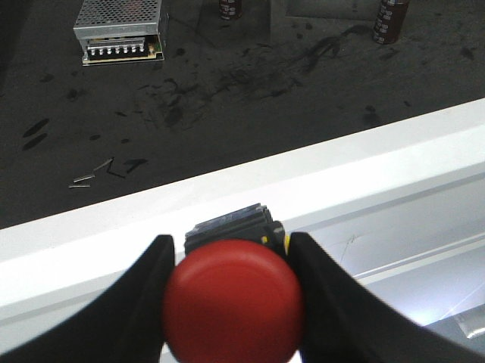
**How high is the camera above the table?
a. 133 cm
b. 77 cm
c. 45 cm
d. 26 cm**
d. 26 cm

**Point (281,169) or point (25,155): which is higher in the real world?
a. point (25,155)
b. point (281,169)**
b. point (281,169)

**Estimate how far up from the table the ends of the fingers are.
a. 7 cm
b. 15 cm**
b. 15 cm

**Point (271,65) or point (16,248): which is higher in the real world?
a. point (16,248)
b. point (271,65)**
a. point (16,248)

